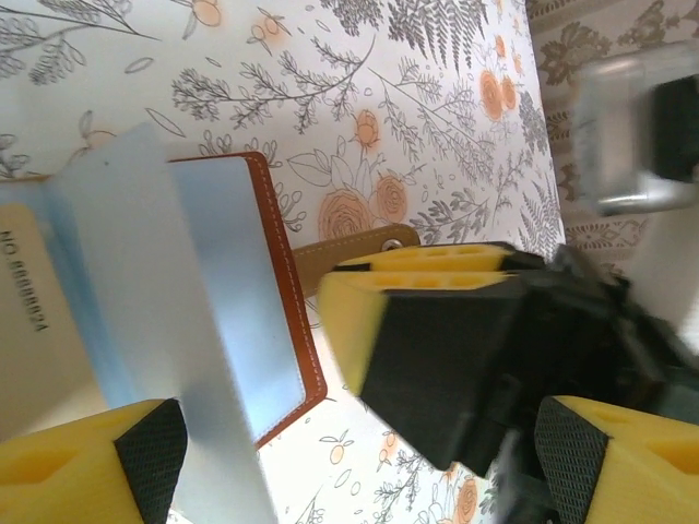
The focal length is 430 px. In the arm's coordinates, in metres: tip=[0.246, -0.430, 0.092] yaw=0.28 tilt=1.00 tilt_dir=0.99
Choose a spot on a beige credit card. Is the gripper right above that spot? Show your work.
Beige credit card: at (27, 317)
Spot straight below the gripper: (192, 386)
Offset right in the picture ~ -0.050 m
Offset up in the picture ~ 0.023 m
Picture right, in the arm's axes = (cos(yaw), sin(yaw)) = (cos(0.28), sin(0.28)) = (0.961, 0.276)
Picture up, in the arm's axes = (-sin(yaw), cos(yaw)) = (-0.276, 0.961)
Move = offset right * picture right + offset up * picture up = -0.050 * (0.961, 0.276) + 0.023 * (-0.276, 0.961) = (-0.054, 0.008) m
New position = tip + move = (0.246, -0.430) + (-0.054, 0.008) = (0.192, -0.422) m
Distance to move = sqrt((-0.054)**2 + 0.008**2) = 0.055 m
Lined up (within 0.02 m)? 0.055 >= 0.02, so no
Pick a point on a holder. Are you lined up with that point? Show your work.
Holder: at (235, 295)
Spot straight below the gripper: (192, 386)
Offset right in the picture ~ 0.008 m
Offset up in the picture ~ 0.030 m
Picture right, in the arm's axes = (cos(yaw), sin(yaw)) = (cos(0.28), sin(0.28)) = (0.961, 0.276)
Picture up, in the arm's axes = (-sin(yaw), cos(yaw)) = (-0.276, 0.961)
Move = offset right * picture right + offset up * picture up = 0.008 * (0.961, 0.276) + 0.030 * (-0.276, 0.961) = (-0.001, 0.031) m
New position = tip + move = (0.246, -0.430) + (-0.001, 0.031) = (0.245, -0.399) m
Distance to move = sqrt((-0.001)**2 + 0.031**2) = 0.031 m
Lined up (within 0.02 m)? 0.031 >= 0.02, so no
